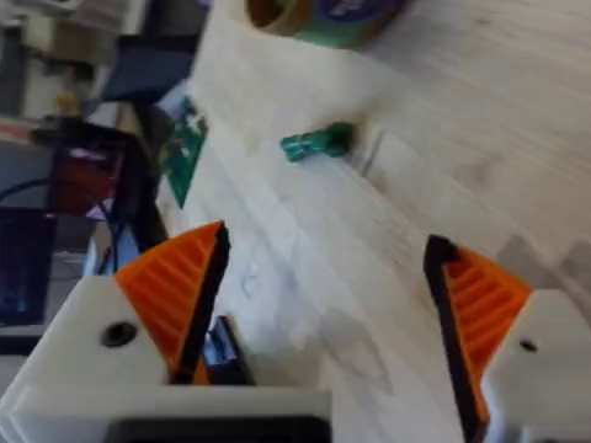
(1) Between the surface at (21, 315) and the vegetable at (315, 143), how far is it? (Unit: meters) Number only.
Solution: 1.848
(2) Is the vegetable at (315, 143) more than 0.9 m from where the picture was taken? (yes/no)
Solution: No
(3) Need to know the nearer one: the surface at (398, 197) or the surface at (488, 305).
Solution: surface at (488, 305)
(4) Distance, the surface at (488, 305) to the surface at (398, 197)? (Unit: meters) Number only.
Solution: 0.198
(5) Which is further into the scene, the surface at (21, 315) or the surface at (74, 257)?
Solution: surface at (74, 257)
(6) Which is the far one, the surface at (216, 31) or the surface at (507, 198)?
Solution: surface at (216, 31)
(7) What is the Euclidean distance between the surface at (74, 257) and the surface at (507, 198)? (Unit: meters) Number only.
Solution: 2.197
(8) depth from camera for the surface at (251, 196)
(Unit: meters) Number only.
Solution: 0.594
